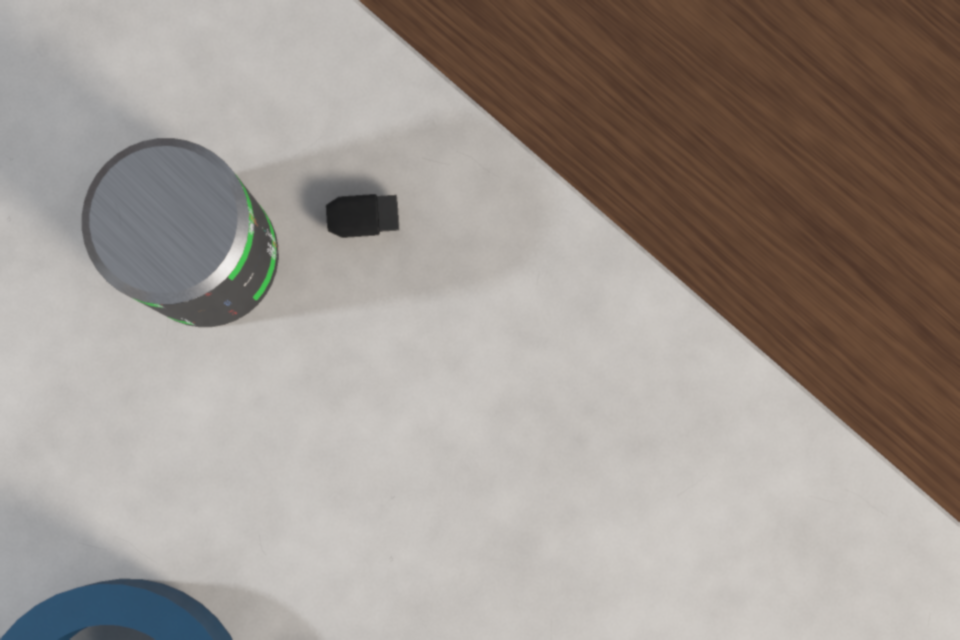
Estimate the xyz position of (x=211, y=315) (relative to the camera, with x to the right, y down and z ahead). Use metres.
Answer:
(-0.114, -0.002, 0.828)

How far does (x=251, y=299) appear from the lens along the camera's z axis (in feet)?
2.79

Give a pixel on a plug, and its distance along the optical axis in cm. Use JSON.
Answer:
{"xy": [362, 215], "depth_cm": 87.1}

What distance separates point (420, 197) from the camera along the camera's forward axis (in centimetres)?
88.5

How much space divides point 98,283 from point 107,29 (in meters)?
0.12

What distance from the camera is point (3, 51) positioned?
89.1cm

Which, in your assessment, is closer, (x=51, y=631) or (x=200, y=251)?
(x=200, y=251)

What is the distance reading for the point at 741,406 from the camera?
87.7 cm

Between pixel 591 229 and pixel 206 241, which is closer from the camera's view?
pixel 206 241

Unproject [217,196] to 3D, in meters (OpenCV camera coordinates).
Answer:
(-0.103, -0.048, 0.762)

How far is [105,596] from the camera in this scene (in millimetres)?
823

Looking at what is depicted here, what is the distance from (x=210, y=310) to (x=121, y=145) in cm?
11.8

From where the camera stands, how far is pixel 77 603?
0.82 metres

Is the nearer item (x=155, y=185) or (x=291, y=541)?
(x=155, y=185)

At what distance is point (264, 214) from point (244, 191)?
77 millimetres

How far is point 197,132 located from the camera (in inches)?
34.96

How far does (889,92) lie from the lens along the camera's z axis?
64.48 inches
